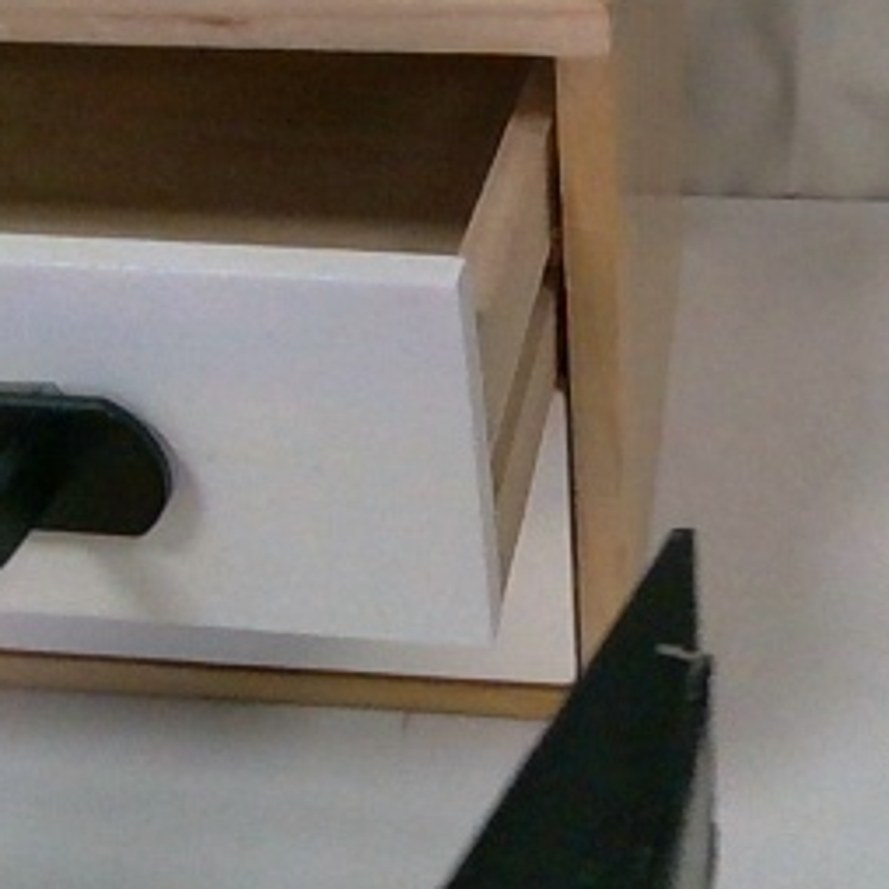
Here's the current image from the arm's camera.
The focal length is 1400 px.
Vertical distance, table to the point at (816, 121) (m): 0.038
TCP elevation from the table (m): 0.242
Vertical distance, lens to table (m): 0.314
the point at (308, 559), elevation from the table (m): 0.142
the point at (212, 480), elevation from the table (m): 0.158
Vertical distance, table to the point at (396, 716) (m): 0.000
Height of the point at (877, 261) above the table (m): 0.000
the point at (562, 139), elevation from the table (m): 0.182
